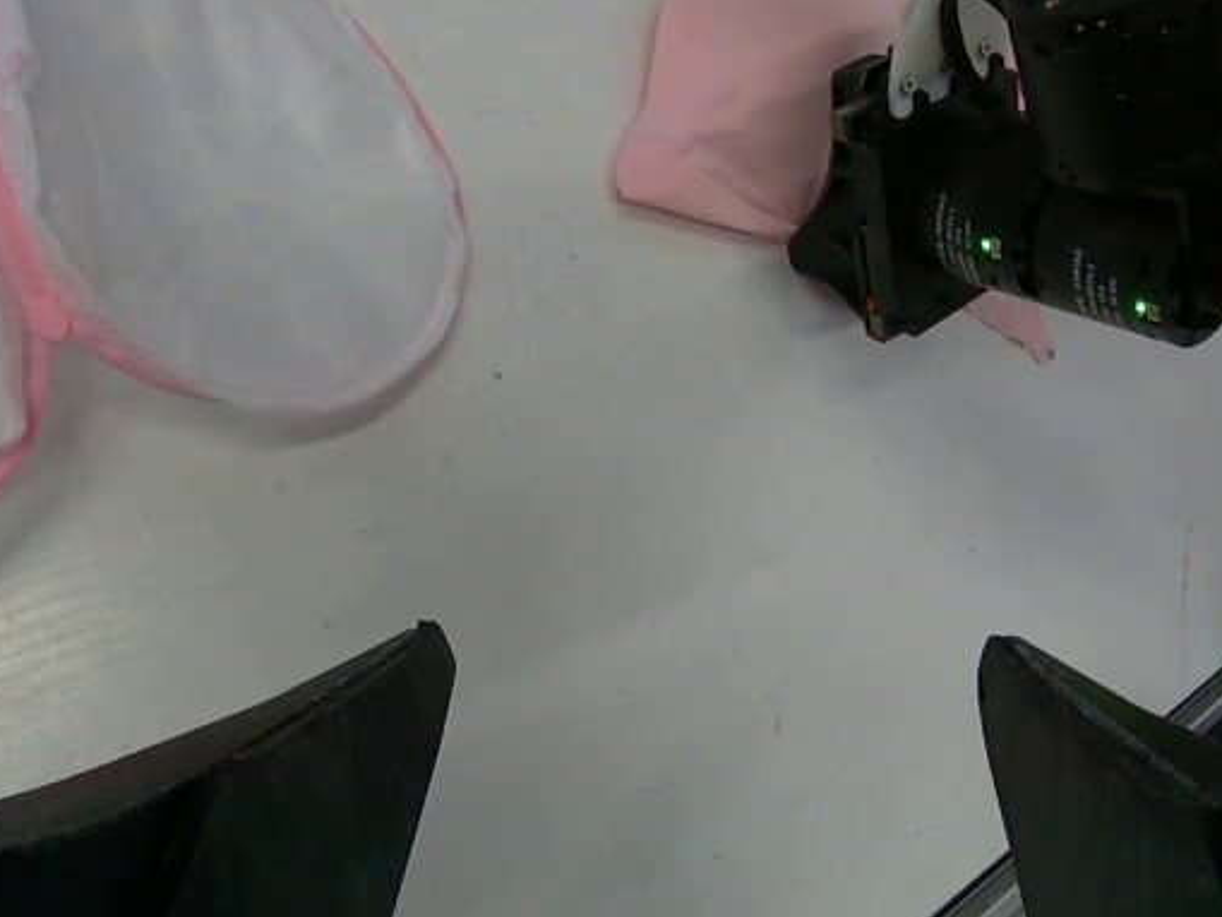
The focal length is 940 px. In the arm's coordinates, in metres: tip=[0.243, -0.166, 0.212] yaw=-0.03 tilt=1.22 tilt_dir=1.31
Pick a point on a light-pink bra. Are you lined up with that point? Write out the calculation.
Light-pink bra: pixel (219, 186)
Going straight down, the gripper lands at: (410, 727)
Gap right in the picture ≈ -0.084 m
Gap up in the picture ≈ 0.175 m
Picture right, in the arm's axes = (cos(yaw), sin(yaw)) = (cos(-0.03), sin(-0.03)) = (1.000, -0.030)
Picture up, in the arm's axes = (-sin(yaw), cos(yaw)) = (0.030, 1.000)
Move = gap right × picture right + gap up × picture up = -0.084 × (1.000, -0.030) + 0.175 × (0.030, 1.000) = (-0.079, 0.178) m
New position = tip + move = (0.243, -0.166) + (-0.079, 0.178) = (0.164, 0.012) m
Length of the move = √((-0.079)² + 0.178²) = 0.195 m
Lined up (within 0.02 m)? 0.195 ≥ 0.02, so no
